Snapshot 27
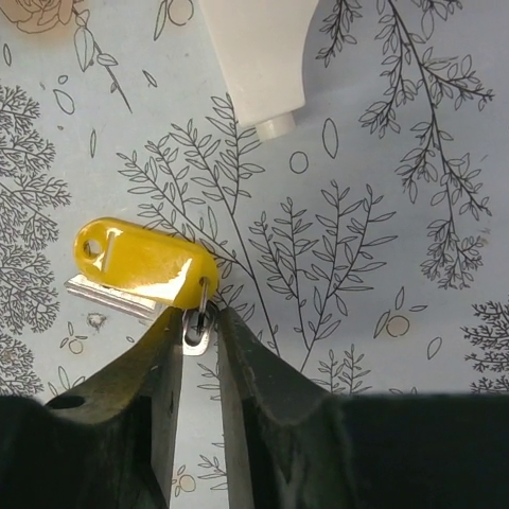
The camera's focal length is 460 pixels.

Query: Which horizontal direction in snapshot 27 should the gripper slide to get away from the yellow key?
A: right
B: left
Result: A
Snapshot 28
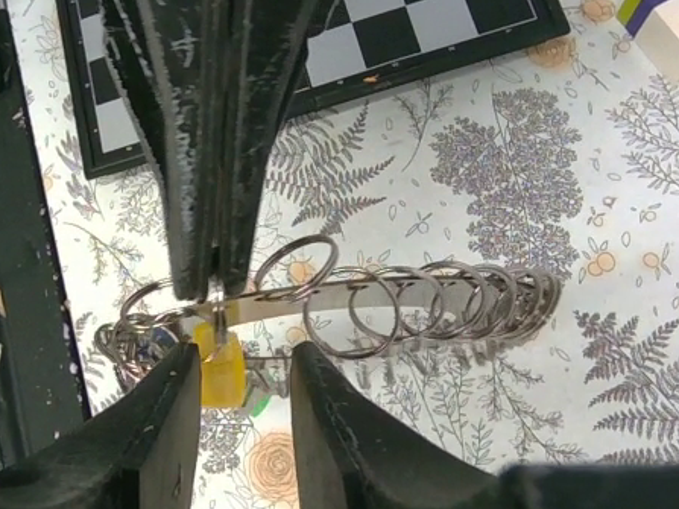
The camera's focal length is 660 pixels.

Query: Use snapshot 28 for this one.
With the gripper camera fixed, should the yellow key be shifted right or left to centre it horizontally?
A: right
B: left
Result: A
